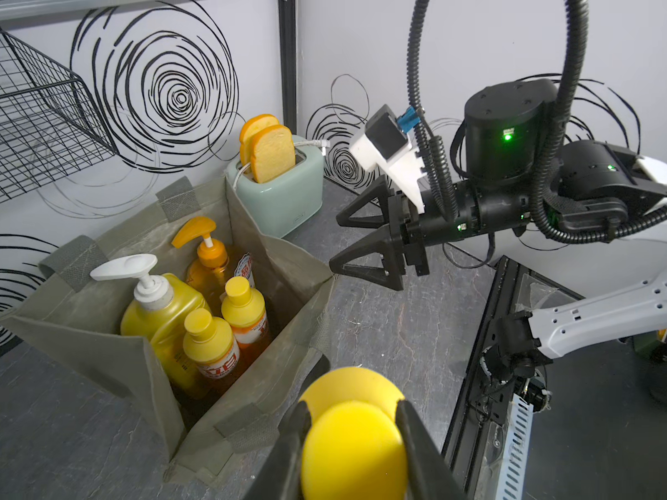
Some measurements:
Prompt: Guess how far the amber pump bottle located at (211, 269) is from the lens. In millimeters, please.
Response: It's 404 mm away.

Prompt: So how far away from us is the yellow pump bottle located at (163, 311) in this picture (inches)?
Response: Close to 13.3 in.

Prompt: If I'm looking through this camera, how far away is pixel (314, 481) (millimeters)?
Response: The depth is 70 mm.

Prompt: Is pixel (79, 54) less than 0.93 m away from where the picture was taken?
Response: Yes

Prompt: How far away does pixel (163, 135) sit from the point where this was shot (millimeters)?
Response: I'd say 616 mm.

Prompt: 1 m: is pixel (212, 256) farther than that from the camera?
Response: No

